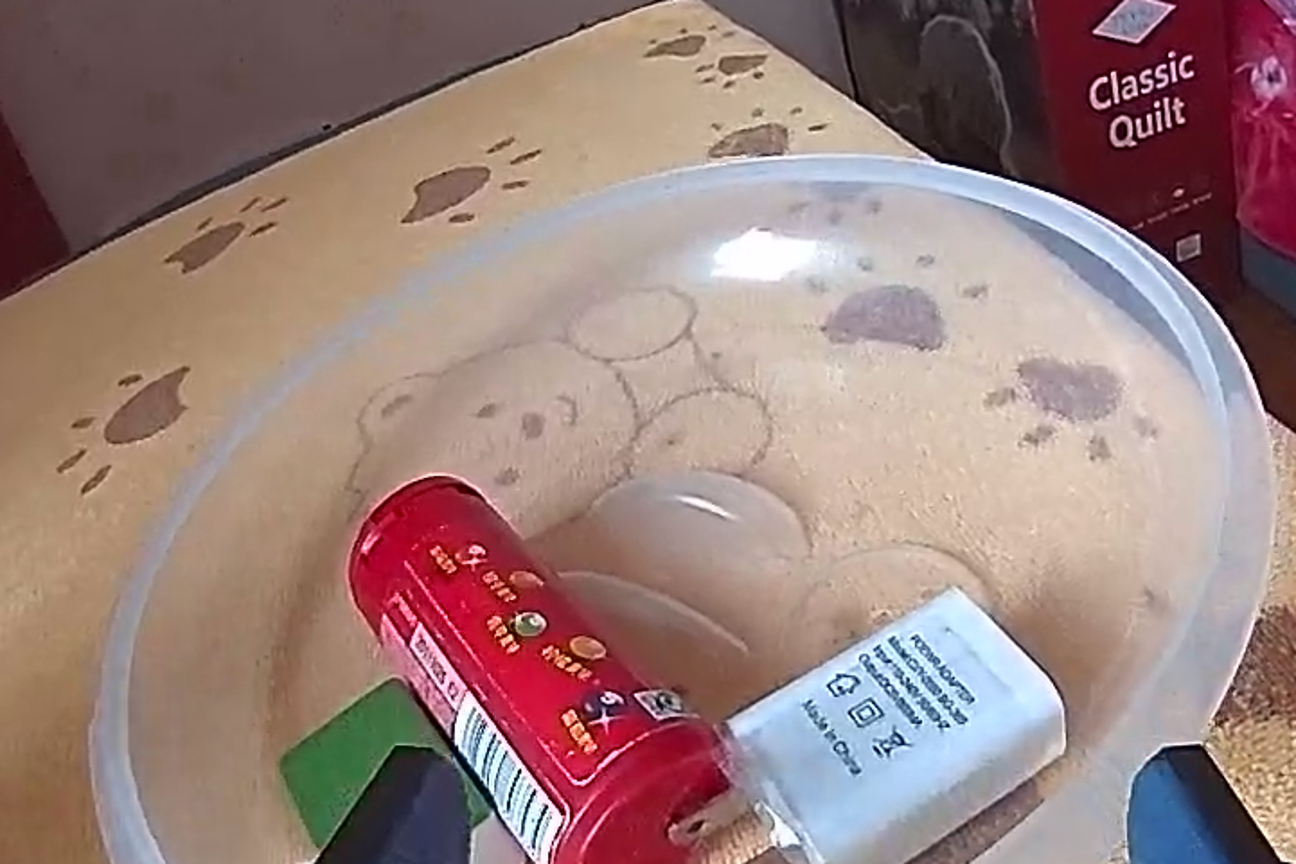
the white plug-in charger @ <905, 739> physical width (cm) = 3.2
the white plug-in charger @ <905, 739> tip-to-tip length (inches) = 1.8
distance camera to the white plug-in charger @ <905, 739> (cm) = 15.3
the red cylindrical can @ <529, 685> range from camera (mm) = 164
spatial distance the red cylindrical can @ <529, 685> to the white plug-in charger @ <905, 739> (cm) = 5.7
